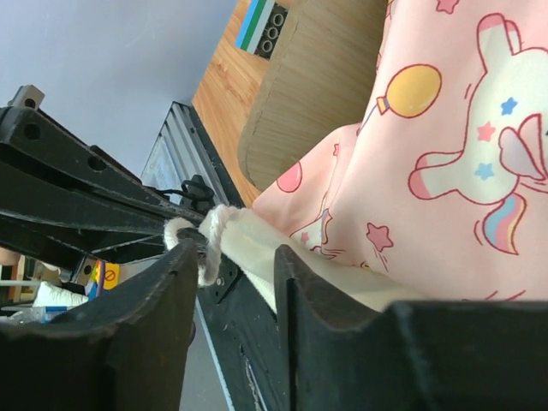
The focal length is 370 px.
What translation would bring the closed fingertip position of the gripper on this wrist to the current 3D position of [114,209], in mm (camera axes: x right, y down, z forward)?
(-68, -15, 40)

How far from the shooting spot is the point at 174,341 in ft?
0.349

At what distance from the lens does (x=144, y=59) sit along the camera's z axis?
61.8cm

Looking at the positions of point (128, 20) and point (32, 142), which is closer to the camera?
point (32, 142)

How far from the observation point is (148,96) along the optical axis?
2.197ft

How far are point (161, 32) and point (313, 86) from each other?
489 millimetres

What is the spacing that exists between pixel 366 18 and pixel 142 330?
8.04 inches

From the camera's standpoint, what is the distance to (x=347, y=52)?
0.215 meters

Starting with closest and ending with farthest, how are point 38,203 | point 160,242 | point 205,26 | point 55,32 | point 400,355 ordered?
point 400,355
point 38,203
point 160,242
point 55,32
point 205,26

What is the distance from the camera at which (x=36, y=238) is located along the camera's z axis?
187 mm

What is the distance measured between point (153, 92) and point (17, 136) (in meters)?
0.543

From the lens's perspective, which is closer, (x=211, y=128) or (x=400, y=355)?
(x=400, y=355)

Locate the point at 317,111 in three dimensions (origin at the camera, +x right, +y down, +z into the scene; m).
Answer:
(0.026, -0.057, 0.224)

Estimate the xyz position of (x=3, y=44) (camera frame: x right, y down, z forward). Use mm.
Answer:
(-405, -241, 519)

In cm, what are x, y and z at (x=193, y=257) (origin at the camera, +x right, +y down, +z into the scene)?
(-3.2, 2.0, 14.3)

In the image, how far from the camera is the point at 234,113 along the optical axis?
0.519 meters

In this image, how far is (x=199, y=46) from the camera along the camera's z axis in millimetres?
635

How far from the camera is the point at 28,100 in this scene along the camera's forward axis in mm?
188

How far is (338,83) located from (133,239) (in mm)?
153

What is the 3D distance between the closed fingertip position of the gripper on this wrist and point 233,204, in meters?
0.374

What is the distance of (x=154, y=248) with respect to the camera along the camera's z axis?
22.9 cm

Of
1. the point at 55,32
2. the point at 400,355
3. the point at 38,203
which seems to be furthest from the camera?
the point at 55,32

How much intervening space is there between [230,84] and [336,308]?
0.508 m

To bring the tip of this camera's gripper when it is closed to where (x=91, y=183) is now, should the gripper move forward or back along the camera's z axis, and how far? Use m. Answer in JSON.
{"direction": "forward", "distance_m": 0.038}

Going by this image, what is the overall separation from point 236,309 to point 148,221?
0.922 feet

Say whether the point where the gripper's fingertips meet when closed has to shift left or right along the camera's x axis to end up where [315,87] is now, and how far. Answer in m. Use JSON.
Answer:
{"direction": "right", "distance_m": 0.040}
